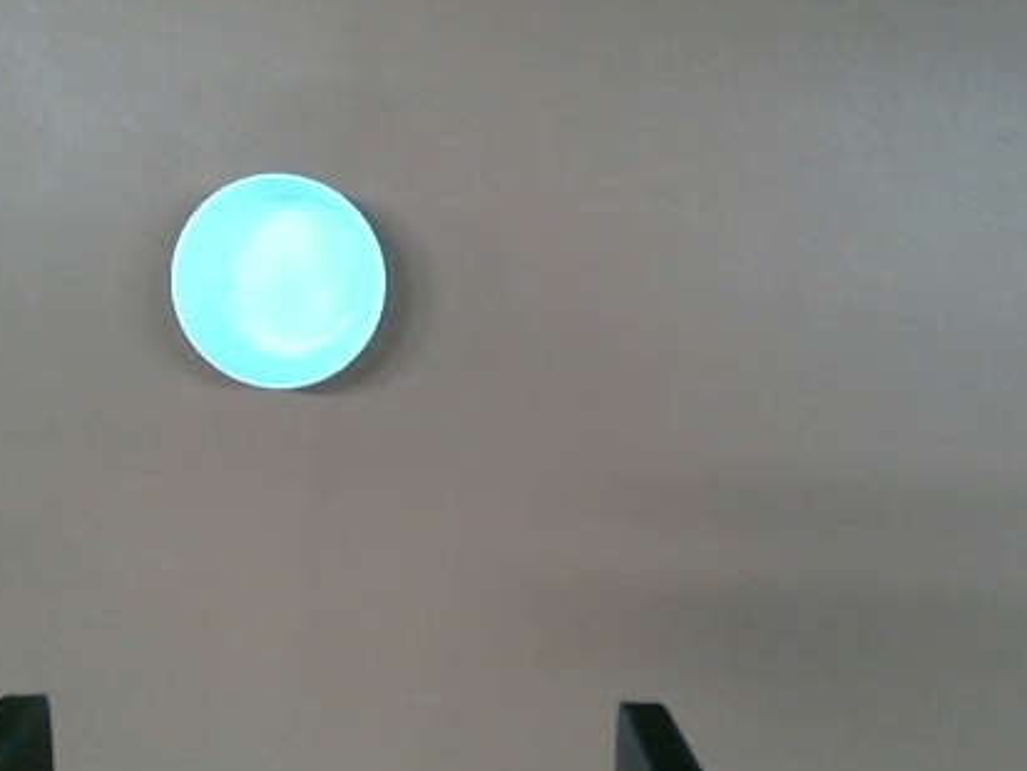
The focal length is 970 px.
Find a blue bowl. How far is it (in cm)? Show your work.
Position in the image: (277, 257)
Opposite edges: (278, 172), (278, 389)
Span in the image = 389 − 172 = 217 px
True span ≈ 12.4 cm
Depth = focal length × true span / span in the image = 970 × 12.4 / 217 = 55.4 cm
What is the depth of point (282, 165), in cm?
57.3
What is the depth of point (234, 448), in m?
0.60
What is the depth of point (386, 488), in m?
0.60
